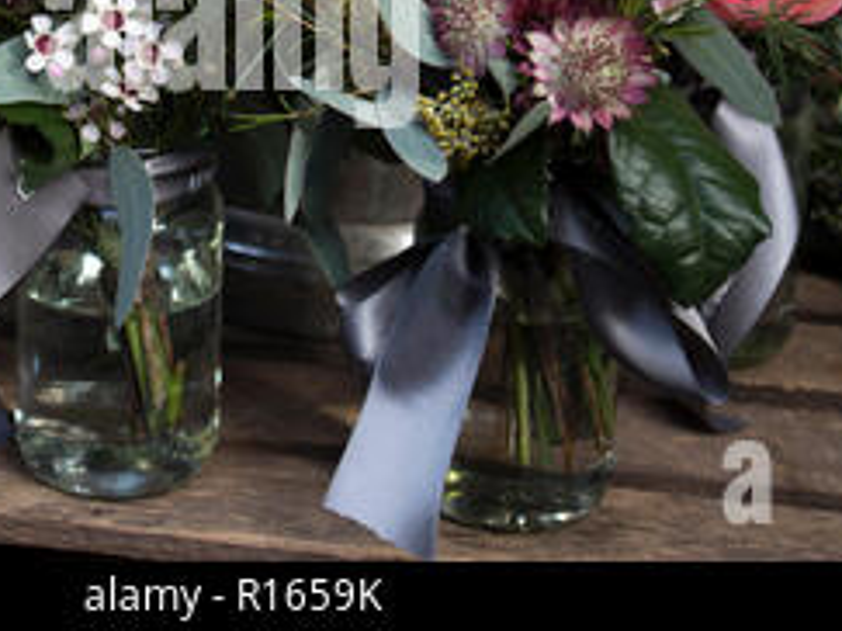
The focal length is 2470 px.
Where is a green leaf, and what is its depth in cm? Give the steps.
Location: (684, 195)
Edge pixels: (649, 98), (718, 286)
Span in pixels = sqrt((718 - 649)**2 + (286 - 98)**2) = 200 px
Physical span ~ 6.7 cm
Depth = focal length * physical span / span in pixels = 2470 * 6.7 / 200 = 82.7 cm
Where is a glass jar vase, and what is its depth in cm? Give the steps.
Location: (133, 365)
Edge pixels: (88, 494), (174, 154)
Span in pixels = sqrt((174 - 88)**2 + (494 - 154)**2) = 351 px
Physical span ~ 12.7 cm
Depth = focal length * physical span / span in pixels = 2470 * 12.7 / 351 = 89.4 cm
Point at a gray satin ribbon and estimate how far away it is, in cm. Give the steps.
Location: (455, 327)
Edge pixels: (330, 480), (795, 206)
Span in pixels = sqrt((795 - 330)**2 + (480 - 206)**2) = 540 px
Physical span ~ 19.0 cm
Depth = focal length * physical span / span in pixels = 2470 * 19.0 / 540 = 86.9 cm
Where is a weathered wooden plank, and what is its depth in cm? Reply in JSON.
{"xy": [202, 507], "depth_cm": 90.4}
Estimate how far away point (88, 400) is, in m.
0.897
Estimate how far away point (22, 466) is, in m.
0.930
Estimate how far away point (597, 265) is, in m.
0.859
